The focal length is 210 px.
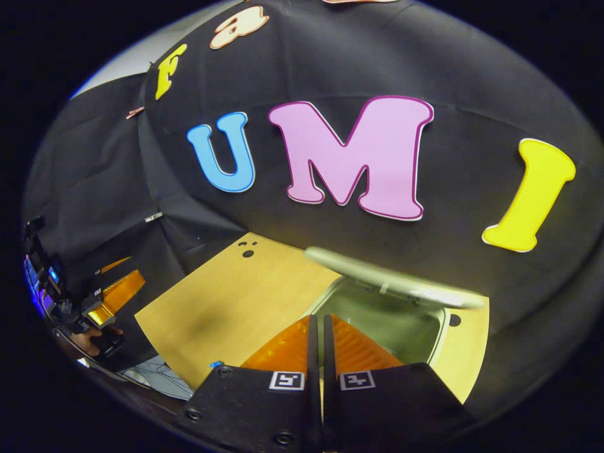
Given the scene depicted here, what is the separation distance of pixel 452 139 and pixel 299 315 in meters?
0.63

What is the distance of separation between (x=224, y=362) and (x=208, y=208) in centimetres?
78.9

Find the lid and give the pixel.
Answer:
(387, 277)

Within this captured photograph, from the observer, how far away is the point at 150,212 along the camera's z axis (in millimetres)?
851

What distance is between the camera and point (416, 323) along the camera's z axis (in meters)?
0.29

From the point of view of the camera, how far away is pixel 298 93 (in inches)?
14.07

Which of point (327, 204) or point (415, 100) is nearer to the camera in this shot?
point (415, 100)

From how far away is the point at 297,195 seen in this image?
562 millimetres

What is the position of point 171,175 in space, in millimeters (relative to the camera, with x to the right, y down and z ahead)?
(-645, -283, 818)

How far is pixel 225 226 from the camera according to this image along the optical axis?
39.45 inches

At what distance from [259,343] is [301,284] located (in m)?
0.27

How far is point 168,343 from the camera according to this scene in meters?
0.45

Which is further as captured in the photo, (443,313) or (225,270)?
(225,270)

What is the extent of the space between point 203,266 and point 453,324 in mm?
989

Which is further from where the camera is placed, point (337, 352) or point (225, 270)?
point (225, 270)

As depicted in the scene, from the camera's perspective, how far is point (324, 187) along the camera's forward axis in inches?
19.71

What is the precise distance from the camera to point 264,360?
77 millimetres

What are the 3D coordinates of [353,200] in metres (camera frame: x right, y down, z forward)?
(0.125, -0.074, 0.483)
